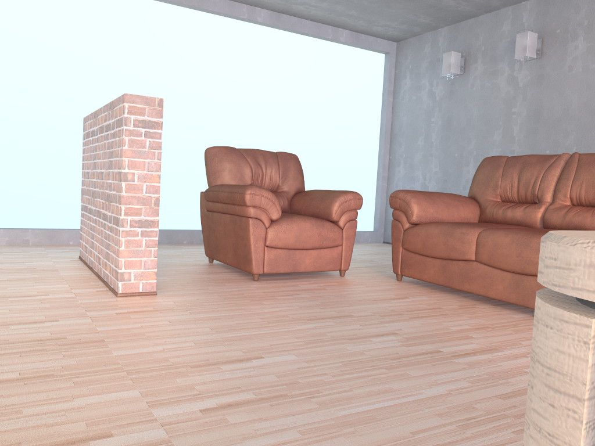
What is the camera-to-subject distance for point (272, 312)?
2555mm

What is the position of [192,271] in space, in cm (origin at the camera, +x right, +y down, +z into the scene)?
(-73, 34, 361)

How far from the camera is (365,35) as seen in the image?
19.9 feet

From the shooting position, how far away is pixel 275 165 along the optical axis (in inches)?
161

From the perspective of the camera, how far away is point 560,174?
3424mm

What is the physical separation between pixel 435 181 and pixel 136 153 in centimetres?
385

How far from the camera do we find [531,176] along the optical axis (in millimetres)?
3558

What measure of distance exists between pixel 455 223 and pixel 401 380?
5.94 feet

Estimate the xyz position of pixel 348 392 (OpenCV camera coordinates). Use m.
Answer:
(0.16, 0.52, 1.60)

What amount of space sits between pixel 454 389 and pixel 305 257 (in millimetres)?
1943

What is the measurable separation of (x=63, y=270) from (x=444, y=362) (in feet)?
8.36

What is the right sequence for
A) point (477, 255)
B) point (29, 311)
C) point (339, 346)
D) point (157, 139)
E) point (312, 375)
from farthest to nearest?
1. point (477, 255)
2. point (157, 139)
3. point (29, 311)
4. point (339, 346)
5. point (312, 375)

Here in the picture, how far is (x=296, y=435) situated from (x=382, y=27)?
5.32 metres

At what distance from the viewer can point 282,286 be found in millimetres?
3261

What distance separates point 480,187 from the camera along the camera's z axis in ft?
12.8

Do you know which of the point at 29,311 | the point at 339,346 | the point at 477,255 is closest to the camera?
the point at 339,346

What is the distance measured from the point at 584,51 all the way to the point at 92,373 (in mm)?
4467

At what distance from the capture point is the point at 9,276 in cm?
307

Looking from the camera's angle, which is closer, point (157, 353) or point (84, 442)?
point (84, 442)

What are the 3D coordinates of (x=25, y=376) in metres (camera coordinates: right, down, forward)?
(-0.83, 0.47, 1.58)

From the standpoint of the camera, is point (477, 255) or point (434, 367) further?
point (477, 255)

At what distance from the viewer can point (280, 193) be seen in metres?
4.09

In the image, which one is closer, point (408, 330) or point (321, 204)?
point (408, 330)
